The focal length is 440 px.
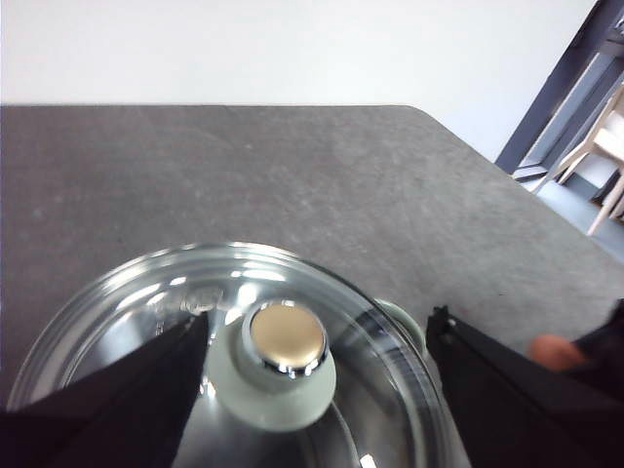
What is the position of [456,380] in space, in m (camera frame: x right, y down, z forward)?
(0.035, 0.037, 0.113)

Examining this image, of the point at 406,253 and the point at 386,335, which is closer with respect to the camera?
the point at 386,335

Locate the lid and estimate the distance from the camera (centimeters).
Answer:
[146, 313], 29.9 centimeters

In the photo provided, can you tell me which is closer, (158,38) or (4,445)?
(4,445)

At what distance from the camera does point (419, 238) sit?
26.27 inches

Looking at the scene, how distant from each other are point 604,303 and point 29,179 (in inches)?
32.02

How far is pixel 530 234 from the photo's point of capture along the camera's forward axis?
785mm

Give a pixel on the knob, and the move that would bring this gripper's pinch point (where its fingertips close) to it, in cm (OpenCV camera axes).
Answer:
(287, 338), offset (-1.6, 2.6, 9.1)

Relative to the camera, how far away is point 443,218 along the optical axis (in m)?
0.73

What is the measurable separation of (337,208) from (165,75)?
336 millimetres

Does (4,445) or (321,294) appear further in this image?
(321,294)

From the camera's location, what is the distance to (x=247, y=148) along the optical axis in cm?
69.2

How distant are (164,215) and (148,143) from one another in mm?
150

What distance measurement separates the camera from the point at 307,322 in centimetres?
23.4

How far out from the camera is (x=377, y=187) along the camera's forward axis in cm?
73.6

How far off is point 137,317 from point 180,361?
0.671ft

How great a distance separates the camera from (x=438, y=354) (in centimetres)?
12.5

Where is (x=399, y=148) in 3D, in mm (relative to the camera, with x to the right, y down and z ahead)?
(157, -169, 870)

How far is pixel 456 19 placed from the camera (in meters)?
0.95
